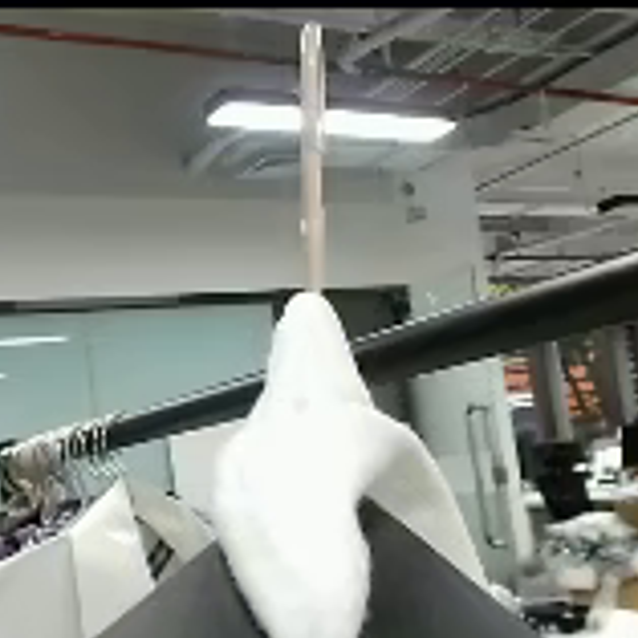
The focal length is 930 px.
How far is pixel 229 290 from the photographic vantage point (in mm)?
5895

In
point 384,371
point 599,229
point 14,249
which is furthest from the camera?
point 599,229

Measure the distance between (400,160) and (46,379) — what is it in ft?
9.529

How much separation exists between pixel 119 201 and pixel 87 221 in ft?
0.859

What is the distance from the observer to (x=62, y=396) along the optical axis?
202.37 inches

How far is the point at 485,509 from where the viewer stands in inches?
212.76

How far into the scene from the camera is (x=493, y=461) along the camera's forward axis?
214.98 inches

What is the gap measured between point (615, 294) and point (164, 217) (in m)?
5.592

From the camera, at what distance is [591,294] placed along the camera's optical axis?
15.89 inches

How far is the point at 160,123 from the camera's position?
6.028 metres

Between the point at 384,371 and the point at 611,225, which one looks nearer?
the point at 384,371

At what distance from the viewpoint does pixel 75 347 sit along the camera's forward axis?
527.6cm

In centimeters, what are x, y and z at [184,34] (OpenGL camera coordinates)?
(-78.5, 165.8, -561.8)

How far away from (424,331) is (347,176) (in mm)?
5902

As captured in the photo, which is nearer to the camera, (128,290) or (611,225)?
(128,290)

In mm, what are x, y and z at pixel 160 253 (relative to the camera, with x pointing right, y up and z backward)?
(-969, 395, -5744)

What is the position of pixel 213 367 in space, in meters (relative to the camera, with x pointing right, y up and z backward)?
(-0.646, -0.299, -5.687)

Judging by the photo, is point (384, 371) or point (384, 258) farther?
point (384, 258)

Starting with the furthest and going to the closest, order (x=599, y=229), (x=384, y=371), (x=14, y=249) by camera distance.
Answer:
(x=599, y=229) → (x=14, y=249) → (x=384, y=371)

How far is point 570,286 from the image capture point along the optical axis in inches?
16.34

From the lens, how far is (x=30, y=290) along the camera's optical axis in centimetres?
522.4

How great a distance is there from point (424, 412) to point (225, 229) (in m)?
1.726

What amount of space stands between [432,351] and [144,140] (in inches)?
223.24
